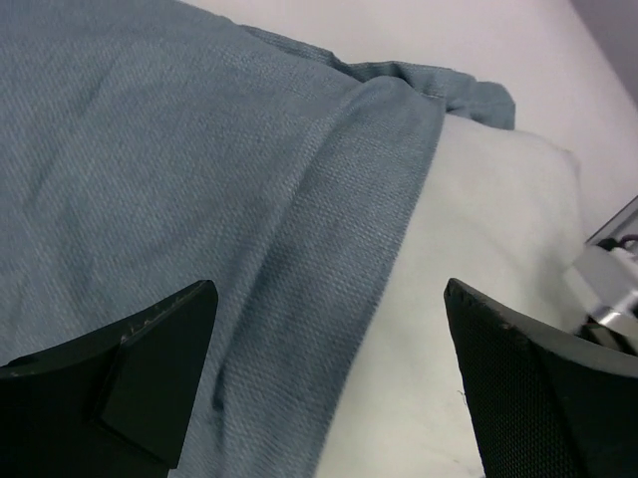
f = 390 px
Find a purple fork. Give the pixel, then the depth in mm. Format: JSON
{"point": null, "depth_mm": null}
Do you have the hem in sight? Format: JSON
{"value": true}
